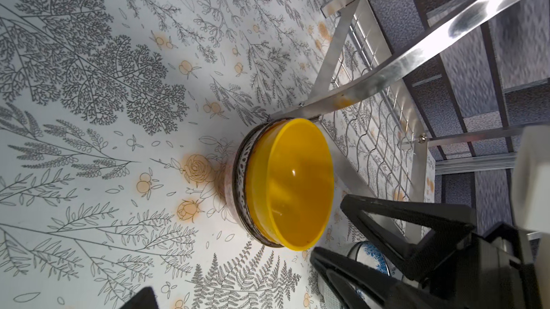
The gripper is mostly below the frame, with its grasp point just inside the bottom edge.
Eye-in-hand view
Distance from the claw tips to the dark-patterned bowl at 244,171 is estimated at 12 centimeters.
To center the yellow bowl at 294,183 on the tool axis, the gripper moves 3 centimeters right and 5 centimeters down.
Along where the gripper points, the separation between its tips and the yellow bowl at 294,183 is 16 centimeters.
